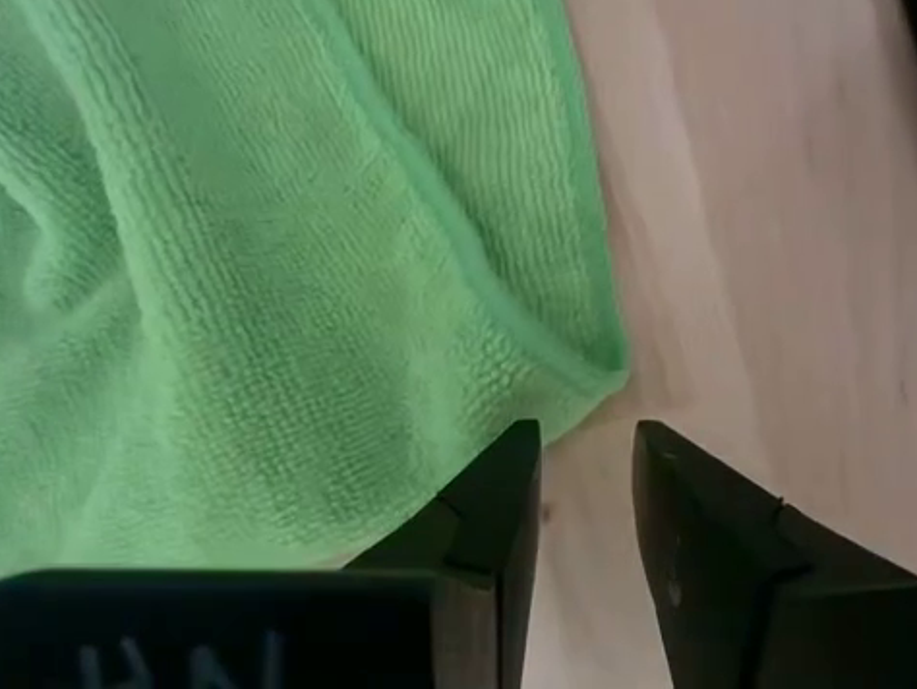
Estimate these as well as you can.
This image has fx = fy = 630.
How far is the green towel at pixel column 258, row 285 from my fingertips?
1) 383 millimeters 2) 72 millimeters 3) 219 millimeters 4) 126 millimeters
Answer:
2)
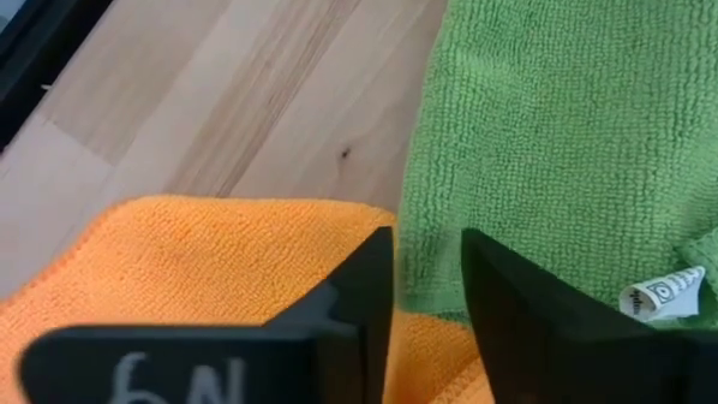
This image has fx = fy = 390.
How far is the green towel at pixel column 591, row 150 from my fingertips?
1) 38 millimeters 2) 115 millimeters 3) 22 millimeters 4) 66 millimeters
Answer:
4)
